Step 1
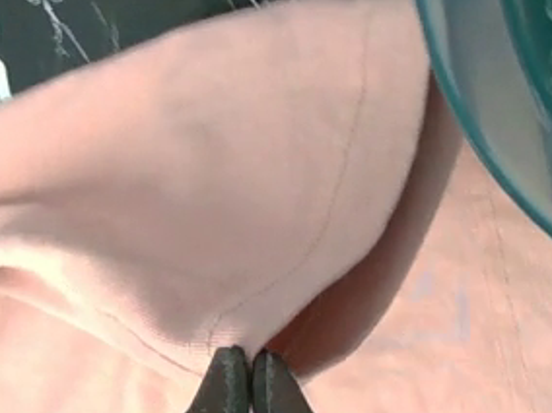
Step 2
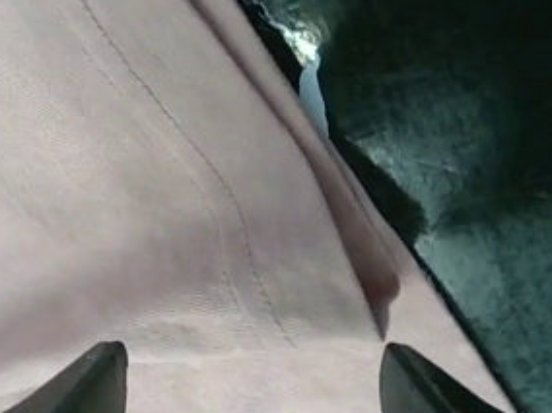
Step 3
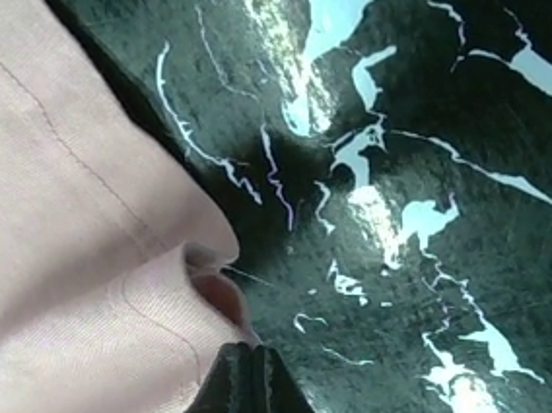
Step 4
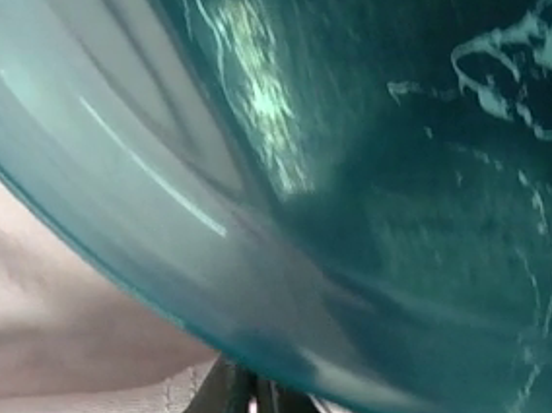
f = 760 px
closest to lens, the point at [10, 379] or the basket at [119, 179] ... The basket at [119, 179].
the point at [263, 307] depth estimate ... 185 mm.
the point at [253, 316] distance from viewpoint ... 185 mm.
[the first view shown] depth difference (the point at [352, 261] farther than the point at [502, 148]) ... 43 mm.
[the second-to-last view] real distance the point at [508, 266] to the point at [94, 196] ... 96 mm.
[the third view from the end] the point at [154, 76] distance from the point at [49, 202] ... 50 mm.
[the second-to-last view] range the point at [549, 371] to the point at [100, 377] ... 118 mm.
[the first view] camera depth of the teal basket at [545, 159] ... 150 mm.
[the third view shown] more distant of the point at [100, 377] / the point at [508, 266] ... The point at [100, 377].
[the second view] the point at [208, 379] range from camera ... 207 mm.
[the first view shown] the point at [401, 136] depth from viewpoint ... 209 mm.
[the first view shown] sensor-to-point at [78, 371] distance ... 344 mm.
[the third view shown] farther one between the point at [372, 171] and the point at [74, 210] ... The point at [74, 210].
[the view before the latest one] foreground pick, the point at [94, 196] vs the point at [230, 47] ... The point at [230, 47].
